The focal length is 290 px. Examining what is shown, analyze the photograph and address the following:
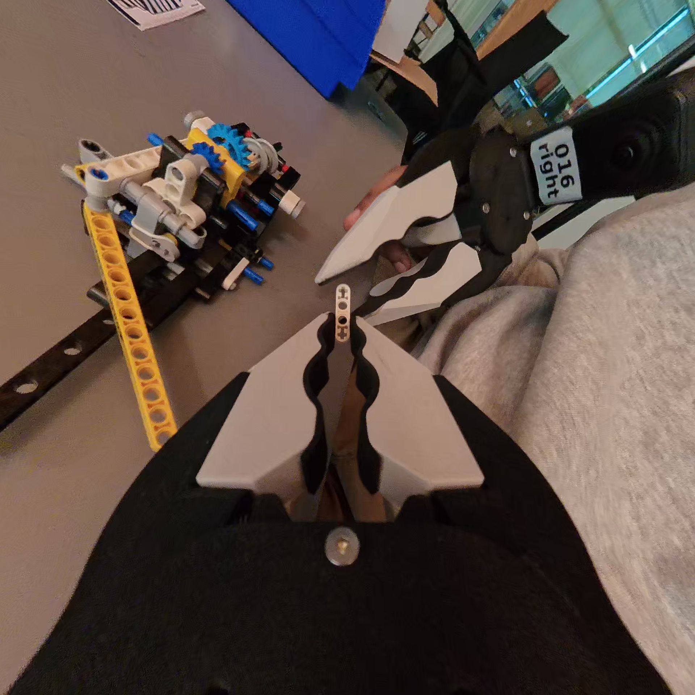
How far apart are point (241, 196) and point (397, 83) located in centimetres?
233.4

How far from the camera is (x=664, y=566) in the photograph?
11.2cm

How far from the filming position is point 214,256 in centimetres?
16.3

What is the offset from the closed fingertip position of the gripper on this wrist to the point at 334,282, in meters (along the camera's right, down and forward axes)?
(-0.010, -0.036, 0.073)

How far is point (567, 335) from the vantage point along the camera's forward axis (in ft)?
0.56

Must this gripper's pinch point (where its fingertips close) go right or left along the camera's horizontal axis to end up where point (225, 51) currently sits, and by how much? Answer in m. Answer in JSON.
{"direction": "left", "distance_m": 0.110}

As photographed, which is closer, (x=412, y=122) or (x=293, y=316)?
(x=293, y=316)

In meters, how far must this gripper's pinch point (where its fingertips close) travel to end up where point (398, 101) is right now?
2.38

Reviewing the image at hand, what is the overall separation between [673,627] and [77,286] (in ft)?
0.86

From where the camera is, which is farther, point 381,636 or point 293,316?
point 293,316

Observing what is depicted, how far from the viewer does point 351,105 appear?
39.5 centimetres

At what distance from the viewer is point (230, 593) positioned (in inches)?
1.76

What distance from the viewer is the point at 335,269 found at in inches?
5.78

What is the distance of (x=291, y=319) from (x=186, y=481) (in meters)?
0.13

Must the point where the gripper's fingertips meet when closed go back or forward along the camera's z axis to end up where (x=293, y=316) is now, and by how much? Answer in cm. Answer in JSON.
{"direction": "forward", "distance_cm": 3.5}

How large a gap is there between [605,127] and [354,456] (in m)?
0.21

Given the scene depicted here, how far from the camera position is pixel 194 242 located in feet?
0.41

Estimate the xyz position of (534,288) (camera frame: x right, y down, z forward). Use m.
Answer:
(0.152, -0.048, 0.238)

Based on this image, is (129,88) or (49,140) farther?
(129,88)

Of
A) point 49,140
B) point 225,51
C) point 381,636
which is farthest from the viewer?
point 225,51

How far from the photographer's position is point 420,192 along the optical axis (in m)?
0.16

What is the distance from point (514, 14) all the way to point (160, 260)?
289.4cm

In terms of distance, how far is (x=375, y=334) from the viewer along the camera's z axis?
0.12 metres

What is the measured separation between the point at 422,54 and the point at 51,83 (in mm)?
5003

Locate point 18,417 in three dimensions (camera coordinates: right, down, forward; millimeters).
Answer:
(-110, 23, 98)

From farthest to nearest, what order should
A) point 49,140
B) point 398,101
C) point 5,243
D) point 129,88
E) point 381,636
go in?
point 398,101, point 129,88, point 49,140, point 5,243, point 381,636

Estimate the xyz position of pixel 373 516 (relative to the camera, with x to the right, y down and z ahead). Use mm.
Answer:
(15, 97, 168)
